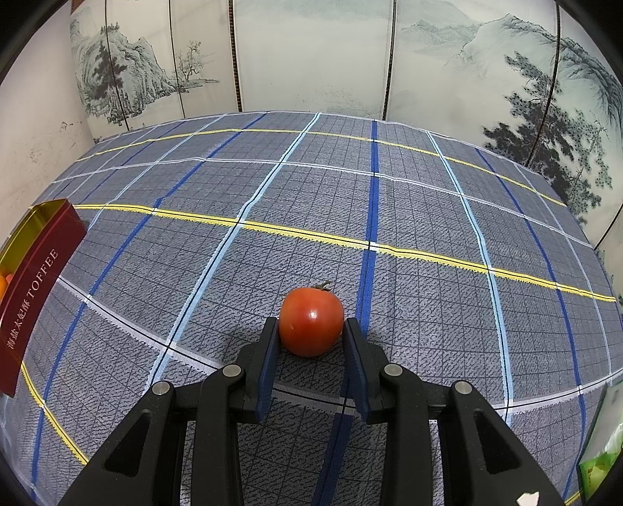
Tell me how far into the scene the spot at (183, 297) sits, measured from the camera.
0.140 metres

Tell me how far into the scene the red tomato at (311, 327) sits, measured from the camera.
0.101 metres

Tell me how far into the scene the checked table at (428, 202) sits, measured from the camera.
0.206 metres

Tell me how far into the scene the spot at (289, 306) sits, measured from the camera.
0.108 metres

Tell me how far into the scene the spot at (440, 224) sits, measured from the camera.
0.186 metres

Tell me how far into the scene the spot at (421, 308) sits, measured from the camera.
0.135 metres

